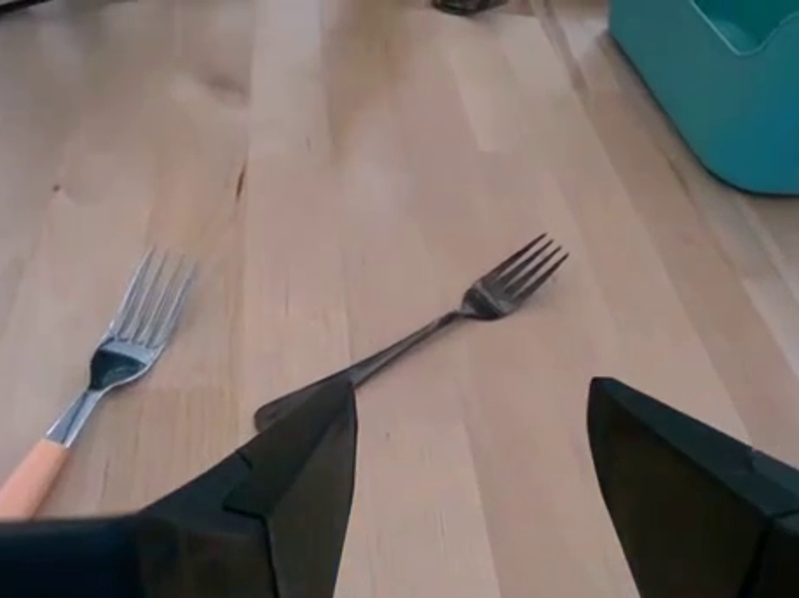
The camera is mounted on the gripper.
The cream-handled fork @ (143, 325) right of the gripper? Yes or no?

no

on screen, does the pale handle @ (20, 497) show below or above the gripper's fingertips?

below

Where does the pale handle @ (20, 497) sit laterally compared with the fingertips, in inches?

left by 5.7in

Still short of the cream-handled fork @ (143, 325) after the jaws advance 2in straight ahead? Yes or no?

yes

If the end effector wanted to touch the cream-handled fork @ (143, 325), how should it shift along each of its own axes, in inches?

left by 5.0in / down by 1.4in / forward by 5.2in

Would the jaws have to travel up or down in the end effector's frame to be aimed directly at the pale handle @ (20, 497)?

down

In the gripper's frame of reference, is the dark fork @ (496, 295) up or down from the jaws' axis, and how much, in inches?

down by 1.5in

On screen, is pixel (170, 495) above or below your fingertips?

below

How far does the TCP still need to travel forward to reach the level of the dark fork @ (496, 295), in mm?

180mm

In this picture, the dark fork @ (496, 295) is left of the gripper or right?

right

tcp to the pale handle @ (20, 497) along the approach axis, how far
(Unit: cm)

6.3cm

